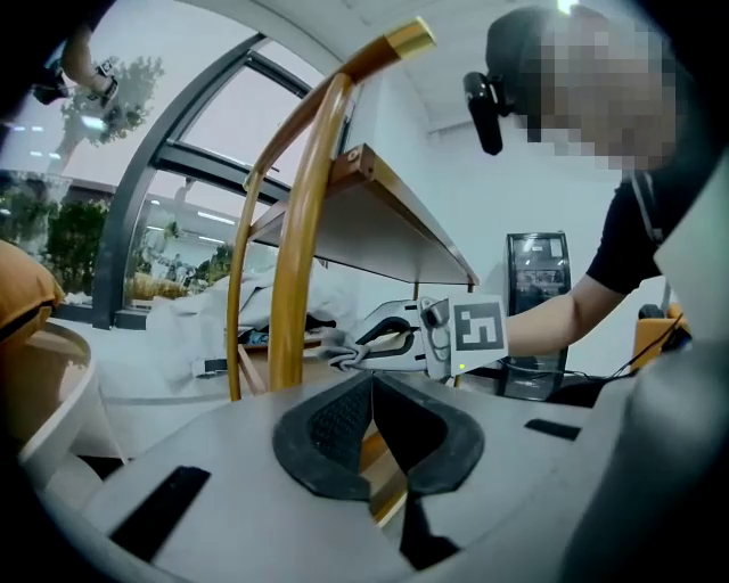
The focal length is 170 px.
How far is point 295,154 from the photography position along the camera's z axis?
2.467 feet

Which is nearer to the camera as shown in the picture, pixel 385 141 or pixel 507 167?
pixel 385 141

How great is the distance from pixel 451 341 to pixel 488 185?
69.61 inches

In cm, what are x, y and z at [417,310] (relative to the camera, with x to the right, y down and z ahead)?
(6.4, 2.6, 21.3)

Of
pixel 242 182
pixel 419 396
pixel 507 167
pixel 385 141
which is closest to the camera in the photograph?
pixel 419 396

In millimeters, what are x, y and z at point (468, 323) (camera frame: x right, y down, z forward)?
(107, 36, 164)

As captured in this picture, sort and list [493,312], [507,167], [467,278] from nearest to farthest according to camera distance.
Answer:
[493,312], [467,278], [507,167]

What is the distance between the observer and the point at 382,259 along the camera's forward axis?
33.6 cm

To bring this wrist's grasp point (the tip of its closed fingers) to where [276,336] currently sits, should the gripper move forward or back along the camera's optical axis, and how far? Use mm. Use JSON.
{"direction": "back", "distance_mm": 27}

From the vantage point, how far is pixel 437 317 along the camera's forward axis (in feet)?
0.593

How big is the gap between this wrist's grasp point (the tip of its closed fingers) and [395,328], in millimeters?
120

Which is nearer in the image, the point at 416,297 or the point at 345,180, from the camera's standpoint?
the point at 345,180

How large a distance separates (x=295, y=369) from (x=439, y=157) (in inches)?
87.50

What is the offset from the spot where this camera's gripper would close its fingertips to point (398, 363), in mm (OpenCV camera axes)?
(29, 36, 85)

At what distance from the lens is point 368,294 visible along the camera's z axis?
0.784m

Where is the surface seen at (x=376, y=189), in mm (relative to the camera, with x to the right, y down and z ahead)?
(6, -63, 100)

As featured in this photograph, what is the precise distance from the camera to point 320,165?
0.088m

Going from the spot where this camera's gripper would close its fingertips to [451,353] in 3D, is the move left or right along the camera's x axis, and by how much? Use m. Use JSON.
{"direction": "right", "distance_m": 0.080}

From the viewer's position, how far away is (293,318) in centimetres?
8.5

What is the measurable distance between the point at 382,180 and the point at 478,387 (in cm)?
149.8

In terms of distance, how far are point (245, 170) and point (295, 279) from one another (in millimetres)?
838

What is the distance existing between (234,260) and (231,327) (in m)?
0.107

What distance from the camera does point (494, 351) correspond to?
14.2 centimetres

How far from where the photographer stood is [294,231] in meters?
0.084

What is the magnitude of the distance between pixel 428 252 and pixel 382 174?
16.6cm

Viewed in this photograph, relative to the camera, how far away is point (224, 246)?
62.1 centimetres

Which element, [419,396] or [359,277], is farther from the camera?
[359,277]
